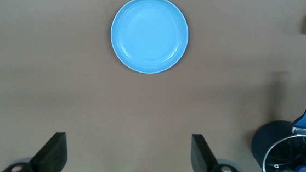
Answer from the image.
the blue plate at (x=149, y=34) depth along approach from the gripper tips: 16 inches.
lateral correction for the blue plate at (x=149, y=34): Right.
